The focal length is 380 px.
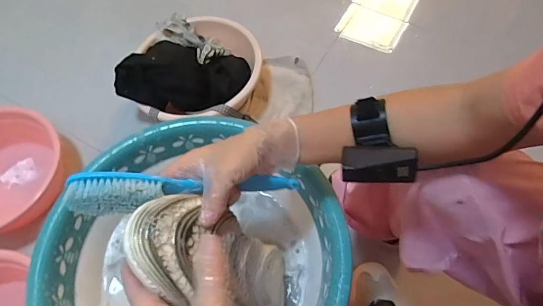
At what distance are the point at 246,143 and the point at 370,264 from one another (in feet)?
1.586

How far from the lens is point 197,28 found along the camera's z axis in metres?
1.001

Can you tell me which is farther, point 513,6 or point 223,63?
point 513,6

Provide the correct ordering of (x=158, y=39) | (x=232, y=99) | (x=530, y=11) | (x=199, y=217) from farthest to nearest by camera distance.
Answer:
(x=530, y=11), (x=158, y=39), (x=232, y=99), (x=199, y=217)

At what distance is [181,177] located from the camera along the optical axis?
399 mm

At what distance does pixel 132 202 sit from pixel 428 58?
1430 millimetres

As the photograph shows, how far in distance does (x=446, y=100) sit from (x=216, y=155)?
0.762 ft

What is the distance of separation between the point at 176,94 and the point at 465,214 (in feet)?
2.239

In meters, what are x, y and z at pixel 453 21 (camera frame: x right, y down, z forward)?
(0.671, -0.485, 1.388)

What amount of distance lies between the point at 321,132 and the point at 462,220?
0.193 m

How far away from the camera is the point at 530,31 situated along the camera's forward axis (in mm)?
1373

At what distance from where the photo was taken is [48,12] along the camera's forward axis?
1887 mm

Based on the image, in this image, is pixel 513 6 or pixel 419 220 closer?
pixel 419 220

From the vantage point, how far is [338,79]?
163.6cm

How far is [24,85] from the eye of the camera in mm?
1909

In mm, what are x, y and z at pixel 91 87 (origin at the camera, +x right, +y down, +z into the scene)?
(-963, -349, 2078)

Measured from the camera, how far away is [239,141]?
40.2cm

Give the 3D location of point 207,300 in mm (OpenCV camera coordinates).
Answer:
(-47, 109, 290)

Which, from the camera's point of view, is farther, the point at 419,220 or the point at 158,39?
the point at 158,39

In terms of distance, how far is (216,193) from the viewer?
14.71 inches

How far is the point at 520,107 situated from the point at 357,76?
1.379m

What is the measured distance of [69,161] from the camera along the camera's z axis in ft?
3.227

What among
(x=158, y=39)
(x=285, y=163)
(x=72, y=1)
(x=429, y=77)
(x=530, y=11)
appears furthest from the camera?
(x=72, y=1)
